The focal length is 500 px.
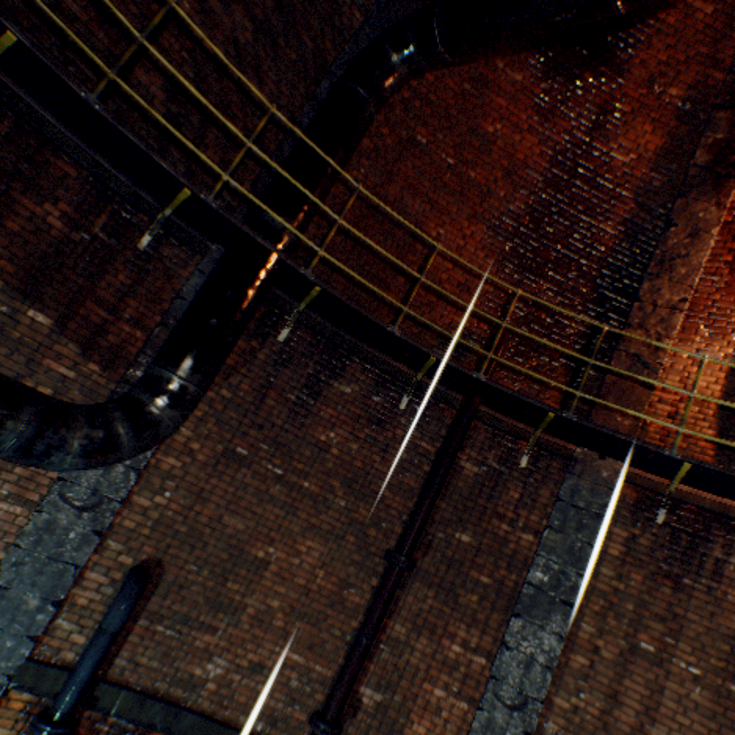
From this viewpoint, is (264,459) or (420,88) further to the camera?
(420,88)

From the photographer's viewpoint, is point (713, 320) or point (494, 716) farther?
point (713, 320)

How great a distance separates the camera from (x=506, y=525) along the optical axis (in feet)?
21.1

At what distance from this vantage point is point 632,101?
7.05 meters

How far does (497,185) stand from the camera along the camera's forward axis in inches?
294

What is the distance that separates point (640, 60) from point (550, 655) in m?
7.89

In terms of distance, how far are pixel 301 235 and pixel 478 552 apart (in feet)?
14.7

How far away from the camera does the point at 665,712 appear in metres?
5.04

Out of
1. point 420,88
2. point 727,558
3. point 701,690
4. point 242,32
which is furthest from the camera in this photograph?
point 420,88

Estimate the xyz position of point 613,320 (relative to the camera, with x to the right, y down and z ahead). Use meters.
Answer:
(3.60, -0.66, 7.08)

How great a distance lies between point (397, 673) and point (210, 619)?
237 centimetres

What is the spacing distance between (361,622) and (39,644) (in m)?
3.46

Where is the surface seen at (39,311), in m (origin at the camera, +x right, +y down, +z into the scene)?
(-3.35, -0.54, 5.62)

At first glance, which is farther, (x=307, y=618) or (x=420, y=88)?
(x=420, y=88)

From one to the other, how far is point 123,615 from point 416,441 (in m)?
3.93

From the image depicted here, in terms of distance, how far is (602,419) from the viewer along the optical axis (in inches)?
259

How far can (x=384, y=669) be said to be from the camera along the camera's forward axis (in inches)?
233

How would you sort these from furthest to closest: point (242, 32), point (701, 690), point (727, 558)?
1. point (242, 32)
2. point (727, 558)
3. point (701, 690)

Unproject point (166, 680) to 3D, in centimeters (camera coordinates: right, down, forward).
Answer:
(-229, 363, 570)

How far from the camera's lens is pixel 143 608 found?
578 centimetres

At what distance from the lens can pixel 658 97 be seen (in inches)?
274

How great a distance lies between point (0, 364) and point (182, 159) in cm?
300

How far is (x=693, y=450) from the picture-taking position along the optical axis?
6.21 m
